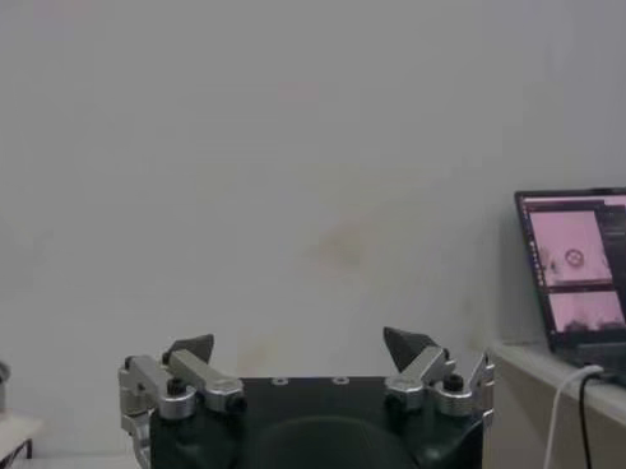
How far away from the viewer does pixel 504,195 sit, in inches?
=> 28.0 in
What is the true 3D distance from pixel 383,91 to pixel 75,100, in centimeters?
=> 48.0 cm
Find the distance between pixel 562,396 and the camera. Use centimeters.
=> 52.9 cm
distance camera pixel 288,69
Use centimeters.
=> 66.2 cm
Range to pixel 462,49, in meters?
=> 0.698 m
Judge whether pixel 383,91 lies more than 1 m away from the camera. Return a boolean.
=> false
